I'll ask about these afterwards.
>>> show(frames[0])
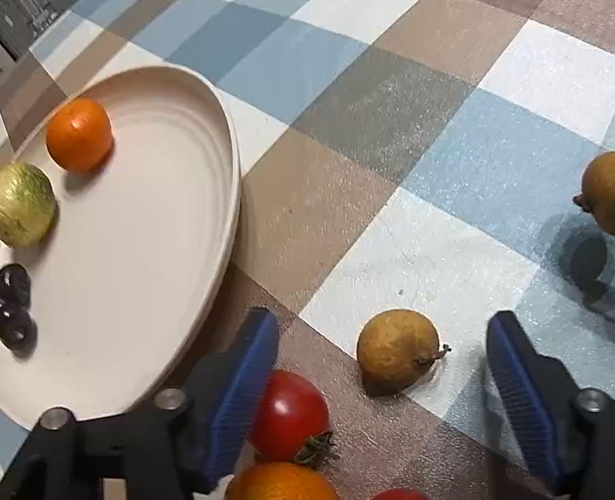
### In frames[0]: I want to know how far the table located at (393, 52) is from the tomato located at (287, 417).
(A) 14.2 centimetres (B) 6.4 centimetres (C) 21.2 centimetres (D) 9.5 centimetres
C

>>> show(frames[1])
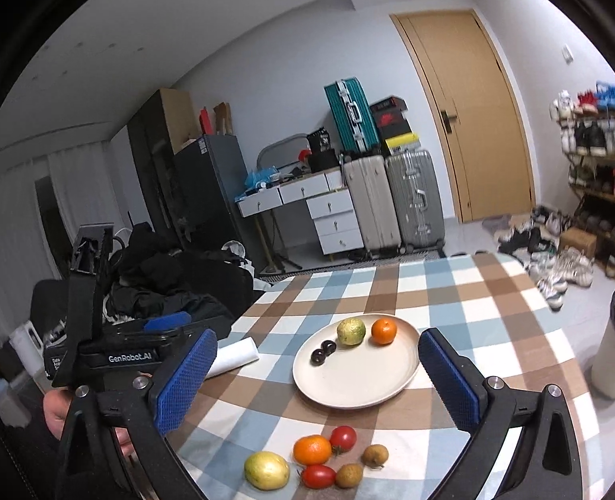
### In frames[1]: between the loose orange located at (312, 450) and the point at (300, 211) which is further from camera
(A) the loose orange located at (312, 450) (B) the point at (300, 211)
B

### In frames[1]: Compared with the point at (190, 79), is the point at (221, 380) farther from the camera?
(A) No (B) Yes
A

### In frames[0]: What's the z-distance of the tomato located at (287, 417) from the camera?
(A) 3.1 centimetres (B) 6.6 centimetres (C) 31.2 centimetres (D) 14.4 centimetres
D

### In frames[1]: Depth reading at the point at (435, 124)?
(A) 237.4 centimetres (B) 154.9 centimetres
A

